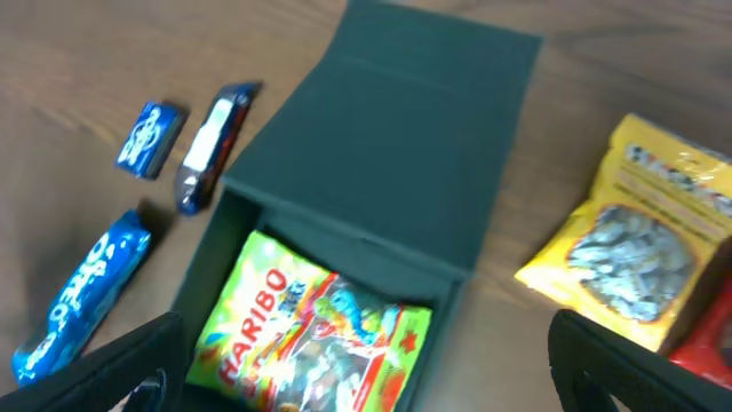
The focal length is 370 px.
1. fingertips to the yellow packet at (619, 267), forward component along the gripper's pointing direction only in centimeters? Round it. Spell it out.
Sixteen centimetres.
2. The dark lid at (374, 156), the blue packet at (82, 303): which is nearer to the fingertips?
The dark lid.
3. Which way is the yellow packet at (619, 267) from the fingertips, left or right, and how far in centimeters? Round it. Spell it out.
Nineteen centimetres right.
